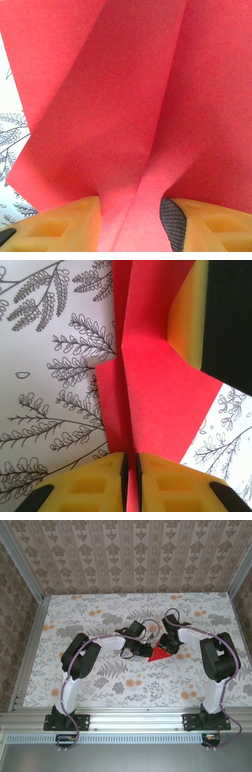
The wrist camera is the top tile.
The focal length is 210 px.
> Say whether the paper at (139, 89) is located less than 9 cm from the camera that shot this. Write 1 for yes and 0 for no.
1
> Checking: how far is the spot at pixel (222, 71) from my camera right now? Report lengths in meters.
0.063 m
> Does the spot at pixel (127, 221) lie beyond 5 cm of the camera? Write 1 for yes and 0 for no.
1
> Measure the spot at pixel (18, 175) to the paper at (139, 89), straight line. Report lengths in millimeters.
75 mm
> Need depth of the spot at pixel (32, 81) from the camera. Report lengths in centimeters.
8.6 cm
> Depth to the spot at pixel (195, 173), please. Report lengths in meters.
0.078 m
